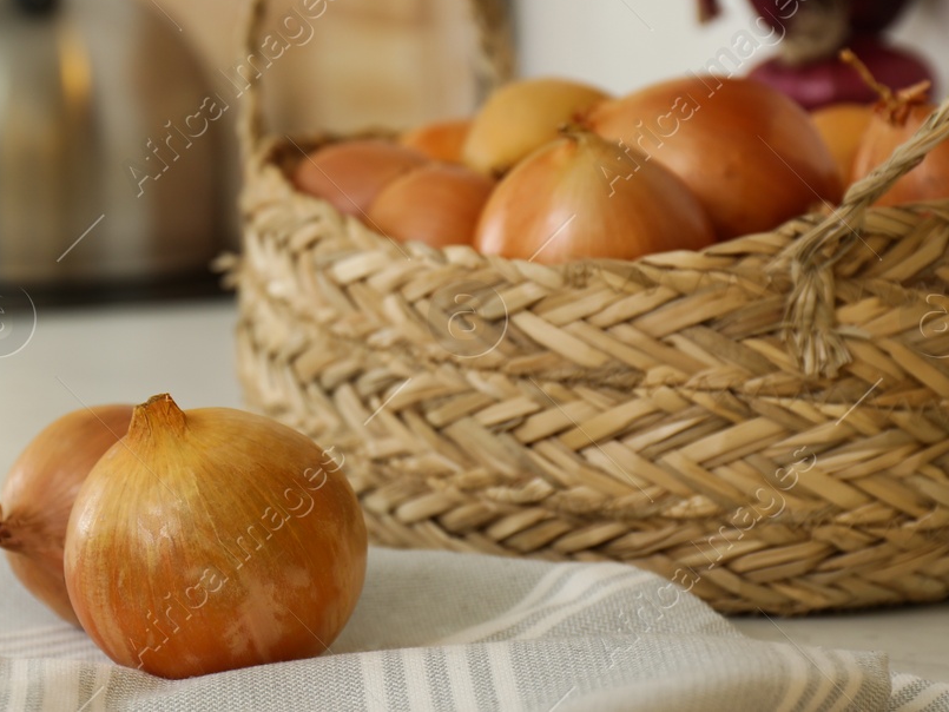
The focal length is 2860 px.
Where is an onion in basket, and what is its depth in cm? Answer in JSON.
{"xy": [727, 146], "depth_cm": 81.3}
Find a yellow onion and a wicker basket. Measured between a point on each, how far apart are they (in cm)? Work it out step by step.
Yellow onion: pixel (212, 545), depth ≈ 72.0 cm
Wicker basket: pixel (704, 358), depth ≈ 78.2 cm
Gap across the image ≈ 14.0 cm
Depth gap = 78.2 − 72.0 = 6.2 cm
Straight-line distance = √(gap across the image² + depth gap²) = √(14.0² + 6.2²) = 15.3 cm
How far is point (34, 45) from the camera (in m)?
1.26
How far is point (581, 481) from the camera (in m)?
0.80
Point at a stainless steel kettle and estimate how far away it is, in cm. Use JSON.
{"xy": [24, 130], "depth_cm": 124.3}
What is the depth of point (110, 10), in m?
1.28
